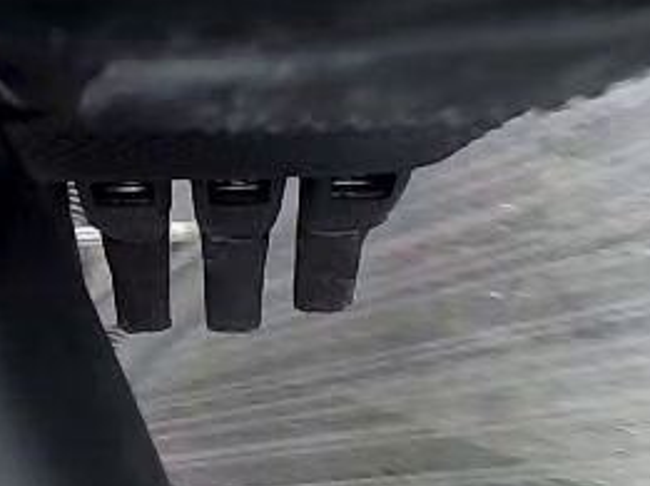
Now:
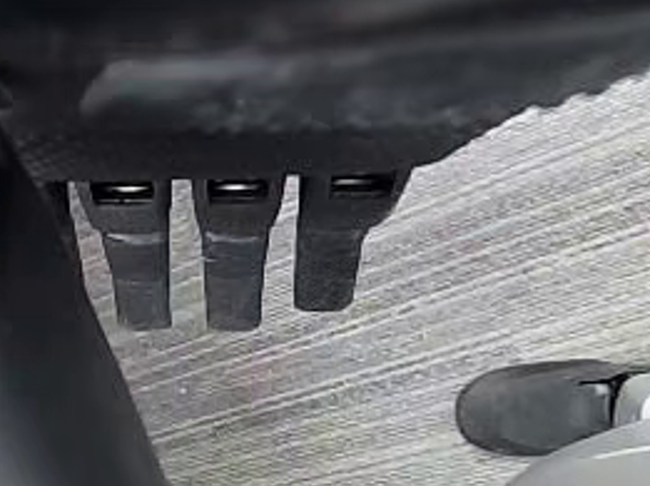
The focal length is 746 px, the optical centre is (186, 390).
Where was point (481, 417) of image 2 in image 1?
out of view
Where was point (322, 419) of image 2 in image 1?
out of view
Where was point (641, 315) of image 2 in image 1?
out of view
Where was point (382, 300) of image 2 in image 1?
out of view
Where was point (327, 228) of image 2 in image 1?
on the gripper
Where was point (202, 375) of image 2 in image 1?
[529, 278]
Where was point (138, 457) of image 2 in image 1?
on the gripper
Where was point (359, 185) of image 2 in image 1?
on the gripper
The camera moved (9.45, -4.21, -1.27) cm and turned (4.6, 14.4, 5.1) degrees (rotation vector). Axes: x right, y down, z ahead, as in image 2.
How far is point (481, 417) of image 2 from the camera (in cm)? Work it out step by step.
Same point in image 1: out of view, so can't triangulate
Depth by eye ~ 55.4 cm
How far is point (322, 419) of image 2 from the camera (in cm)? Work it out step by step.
Same point in image 1: out of view, so can't triangulate
Depth by eye ~ 61.5 cm
